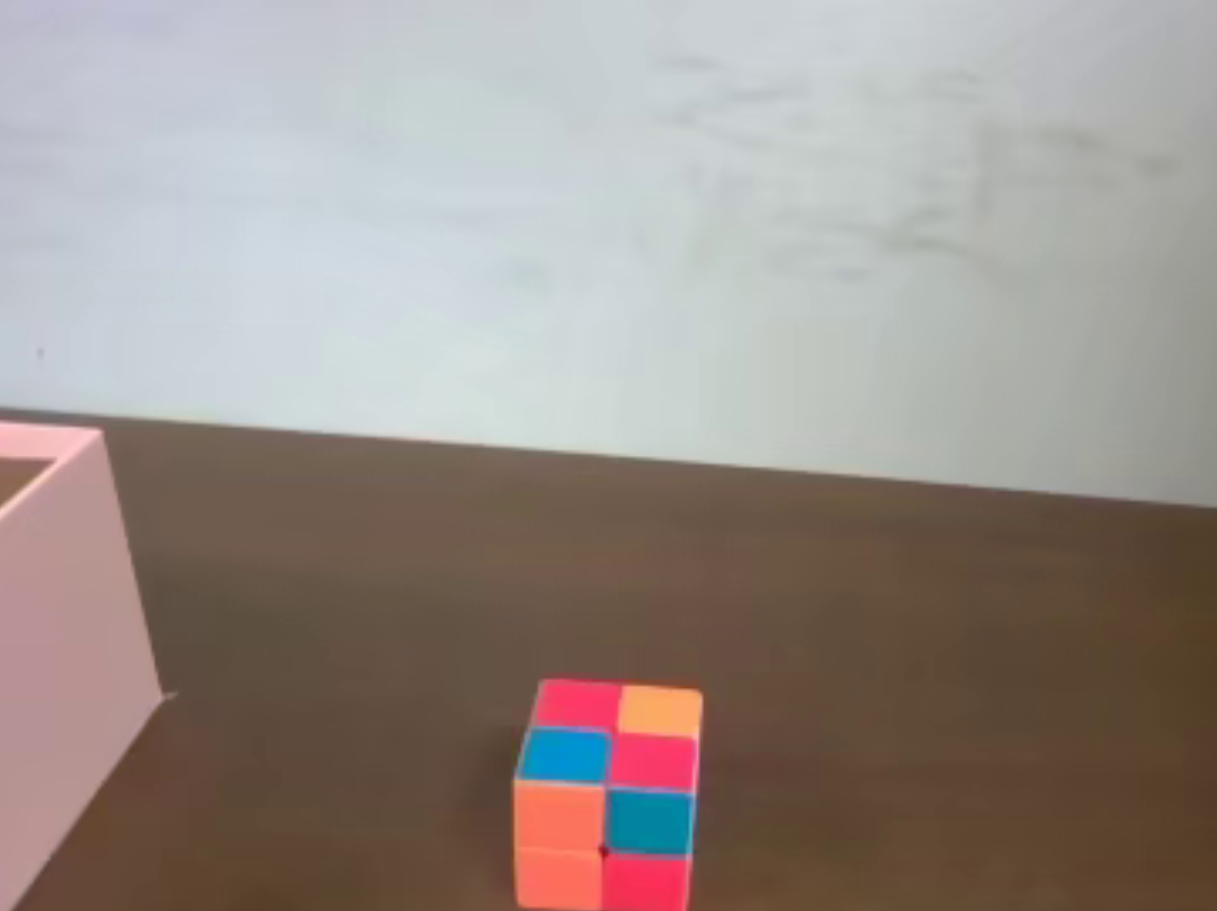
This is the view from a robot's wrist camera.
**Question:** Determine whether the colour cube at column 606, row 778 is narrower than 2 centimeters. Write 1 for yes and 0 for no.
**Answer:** 0

